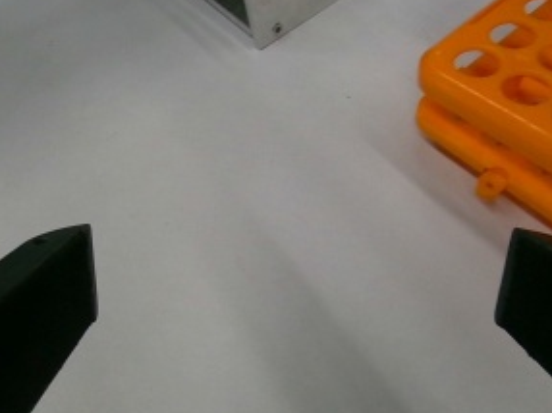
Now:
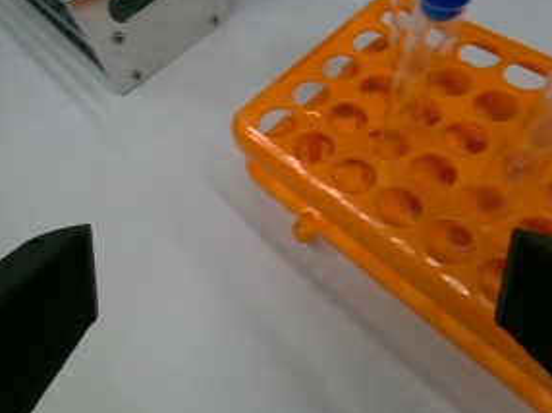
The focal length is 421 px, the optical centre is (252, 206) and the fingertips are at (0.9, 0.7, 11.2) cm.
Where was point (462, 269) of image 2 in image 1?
out of view
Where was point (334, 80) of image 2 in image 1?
[541, 21]
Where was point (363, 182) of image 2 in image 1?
out of view
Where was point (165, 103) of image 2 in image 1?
[308, 58]
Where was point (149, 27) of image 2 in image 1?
out of view
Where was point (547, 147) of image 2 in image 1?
out of view
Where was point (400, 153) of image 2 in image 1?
out of view
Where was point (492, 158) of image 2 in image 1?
out of view
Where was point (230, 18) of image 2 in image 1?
out of view
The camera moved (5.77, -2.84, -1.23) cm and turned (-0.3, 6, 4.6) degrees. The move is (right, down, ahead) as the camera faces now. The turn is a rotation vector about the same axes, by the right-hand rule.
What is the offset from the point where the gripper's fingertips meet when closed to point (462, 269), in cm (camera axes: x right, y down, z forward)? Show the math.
In image 1: out of view, so can't triangulate
Depth ≈ 14.8 cm
Right of the camera = (x - centre x) × depth / focal length = (462 - 252) × 14.8 / 421 = 7.4 cm
Down from the camera = (y - centre y) × depth / focal length = (269 - 206) × 14.8 / 421 = 2.2 cm
Offset = (right, down, depth) - fingertips = (7.4, 2.2, 14.8) - (0.9, 0.7, 11.2) = (6.5, 1.5, 3.6) cm
Between the fingers? no
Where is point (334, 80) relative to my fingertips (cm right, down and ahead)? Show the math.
In image 1: (541, 21)
Lens distortion: small
Corrected for the turn = (541, 21) rotated by (0.3, -6, -4.6) degrees = (466, 10)
Shift in x = 466 - 334 = 132 px
Pixels from centre = 466 - 252 = 214 px
Depth = (focal length × move right - pixels from centre × move ahead) / shift = (421 × 5.77 - 214 × (-1.23)) / 132 = (2429.17 - (-263.22)) / 132 = 2692.39 / 132 = 20.4 cm
Right of the camera = (x - centre x) × depth / focal length = (334 - 252) × 20.4 / 421 = 4.0 cm
Down from the camera = (y - centre y) × depth / focal length = (80 - 206) × 20.4 / 421 = -6.1 cm
Offset = (right, down, depth) - fingertips = (4.0, -6.1, 20.4) - (0.9, 0.7, 11.2) = (3.1, -6.8, 9.2) cm
Between the fingers? no
